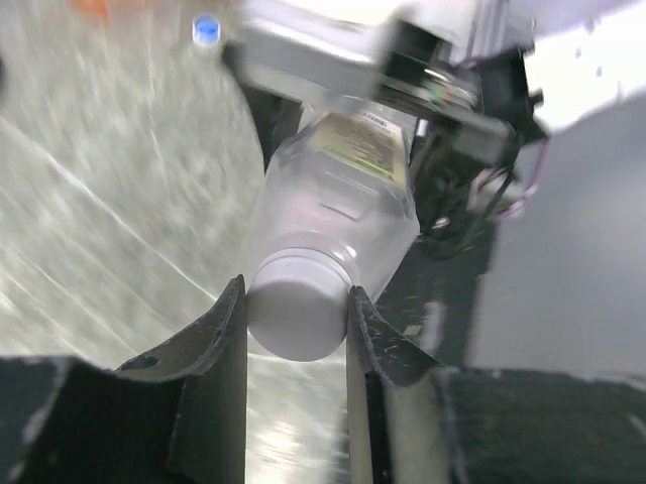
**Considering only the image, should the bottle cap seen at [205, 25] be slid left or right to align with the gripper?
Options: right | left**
right

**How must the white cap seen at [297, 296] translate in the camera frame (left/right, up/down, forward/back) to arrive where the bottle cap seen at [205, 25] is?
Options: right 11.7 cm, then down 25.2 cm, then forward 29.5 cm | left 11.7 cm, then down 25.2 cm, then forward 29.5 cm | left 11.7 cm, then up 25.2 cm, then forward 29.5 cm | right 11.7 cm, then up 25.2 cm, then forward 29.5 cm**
left 11.7 cm, then up 25.2 cm, then forward 29.5 cm

